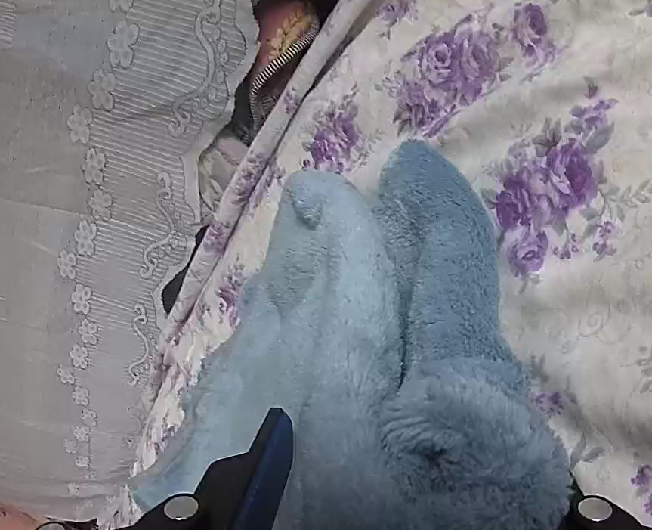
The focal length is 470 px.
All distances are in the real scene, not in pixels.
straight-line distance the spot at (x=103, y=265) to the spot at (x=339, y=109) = 48.5 cm.
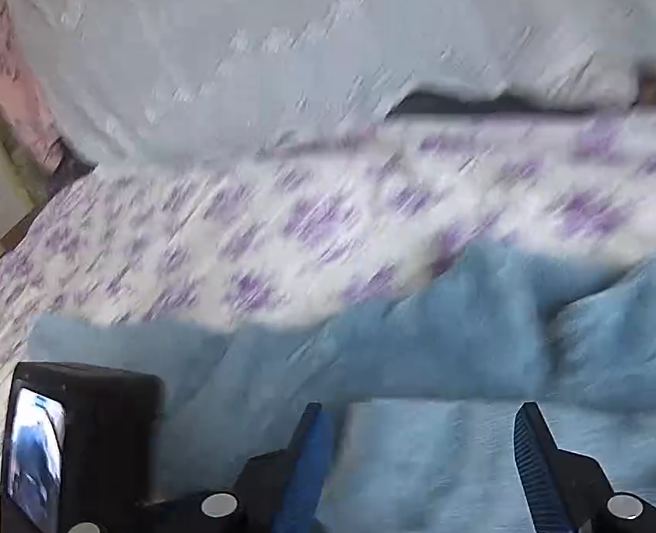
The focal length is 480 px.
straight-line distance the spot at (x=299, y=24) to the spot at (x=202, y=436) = 51.6 cm.
